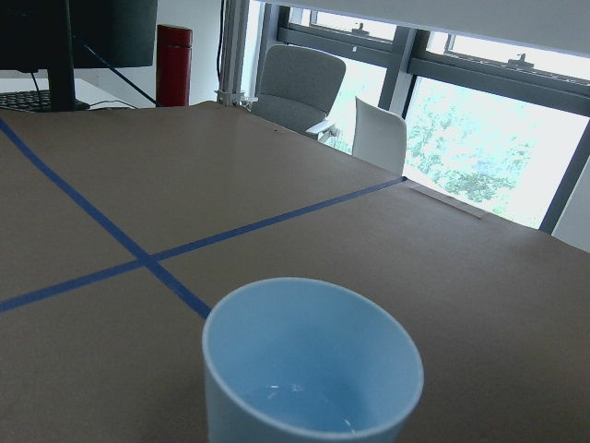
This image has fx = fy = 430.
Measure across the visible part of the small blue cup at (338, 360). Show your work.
Actual span ≈ 8.1 cm
Edges: (205, 360), (420, 360)
Span in the image = 420 - 205 = 215 px
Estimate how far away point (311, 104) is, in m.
2.010
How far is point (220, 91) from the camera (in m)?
0.824
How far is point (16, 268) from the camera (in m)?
0.293
